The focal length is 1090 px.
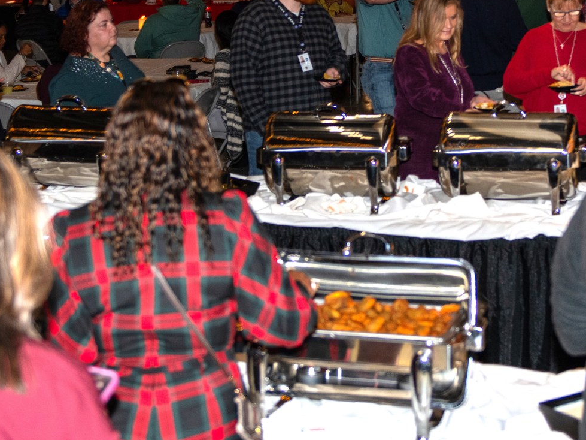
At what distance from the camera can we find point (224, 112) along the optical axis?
13.7ft

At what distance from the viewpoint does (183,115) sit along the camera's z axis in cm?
166

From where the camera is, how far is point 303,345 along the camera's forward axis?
6.83ft

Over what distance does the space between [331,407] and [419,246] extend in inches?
42.8

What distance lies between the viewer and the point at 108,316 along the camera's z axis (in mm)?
1662

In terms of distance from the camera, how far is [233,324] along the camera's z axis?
177 centimetres

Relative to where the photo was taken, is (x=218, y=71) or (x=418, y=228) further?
(x=218, y=71)

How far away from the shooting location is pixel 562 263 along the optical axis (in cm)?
166

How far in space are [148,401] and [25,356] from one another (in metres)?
0.60

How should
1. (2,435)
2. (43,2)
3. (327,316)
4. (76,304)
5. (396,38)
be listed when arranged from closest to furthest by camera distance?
(2,435) < (76,304) < (327,316) < (396,38) < (43,2)

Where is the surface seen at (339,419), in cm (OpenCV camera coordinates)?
(9, 39, 216)

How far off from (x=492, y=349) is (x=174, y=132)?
5.95 ft

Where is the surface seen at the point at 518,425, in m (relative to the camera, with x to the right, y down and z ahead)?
(0.42, 0.39, 2.11)

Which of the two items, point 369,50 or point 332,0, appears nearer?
point 369,50

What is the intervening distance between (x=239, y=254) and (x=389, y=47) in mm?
3456

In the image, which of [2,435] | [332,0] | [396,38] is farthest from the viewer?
[332,0]

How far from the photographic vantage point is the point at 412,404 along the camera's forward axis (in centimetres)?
203

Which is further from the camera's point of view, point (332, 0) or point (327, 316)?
point (332, 0)

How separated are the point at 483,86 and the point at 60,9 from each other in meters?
4.29

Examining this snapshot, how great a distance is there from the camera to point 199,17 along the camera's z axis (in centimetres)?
688

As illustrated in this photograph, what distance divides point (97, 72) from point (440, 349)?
6.44 ft

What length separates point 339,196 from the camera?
3.36m

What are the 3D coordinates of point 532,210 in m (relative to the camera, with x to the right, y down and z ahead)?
(0.70, -0.03, 3.25)
